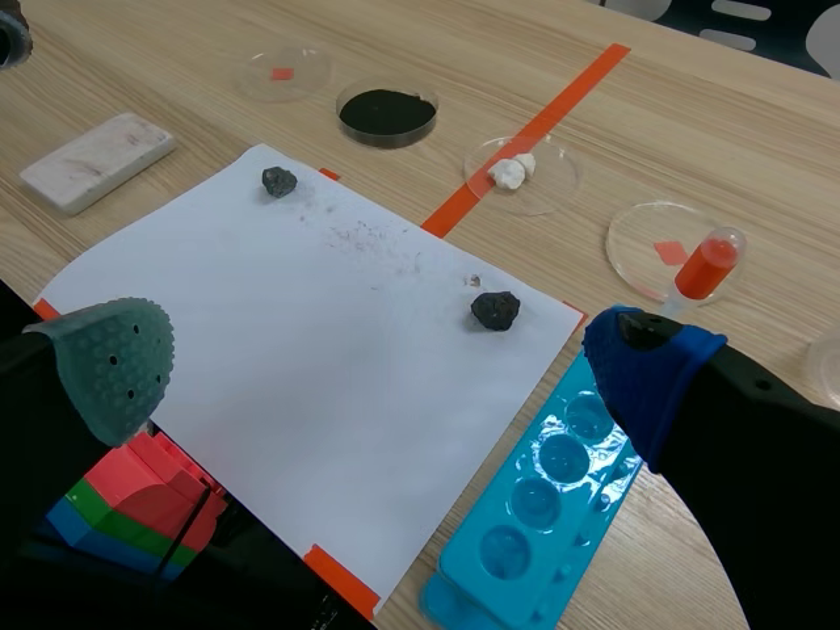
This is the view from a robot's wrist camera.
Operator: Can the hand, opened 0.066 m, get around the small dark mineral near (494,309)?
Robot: yes
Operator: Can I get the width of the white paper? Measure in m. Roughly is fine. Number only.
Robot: 0.21
